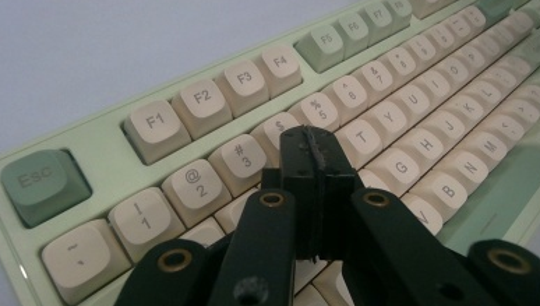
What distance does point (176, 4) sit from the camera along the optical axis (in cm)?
18.9

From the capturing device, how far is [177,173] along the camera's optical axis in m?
0.10

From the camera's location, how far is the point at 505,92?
159mm

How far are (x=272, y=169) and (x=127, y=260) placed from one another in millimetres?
50

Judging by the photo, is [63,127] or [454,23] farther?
[454,23]

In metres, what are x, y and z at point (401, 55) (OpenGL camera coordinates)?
(0.064, 0.048, -0.147)

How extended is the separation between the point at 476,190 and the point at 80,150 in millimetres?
157

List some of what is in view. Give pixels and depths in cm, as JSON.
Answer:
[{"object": "green Esc key", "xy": [42, 183], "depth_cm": 8.9}]

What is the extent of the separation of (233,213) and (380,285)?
5.2 centimetres

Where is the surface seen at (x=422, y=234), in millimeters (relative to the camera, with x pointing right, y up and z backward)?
(30, -16, -60)

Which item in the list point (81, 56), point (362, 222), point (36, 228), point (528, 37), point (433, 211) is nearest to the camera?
point (362, 222)

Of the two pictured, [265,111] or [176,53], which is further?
[176,53]

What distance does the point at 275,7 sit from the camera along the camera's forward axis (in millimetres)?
204

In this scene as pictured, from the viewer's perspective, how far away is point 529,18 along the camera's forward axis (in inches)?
7.49

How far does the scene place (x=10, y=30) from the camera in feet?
0.52

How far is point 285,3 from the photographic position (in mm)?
208

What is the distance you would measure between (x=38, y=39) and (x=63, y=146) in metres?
0.10

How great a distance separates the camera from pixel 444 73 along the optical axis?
153 mm
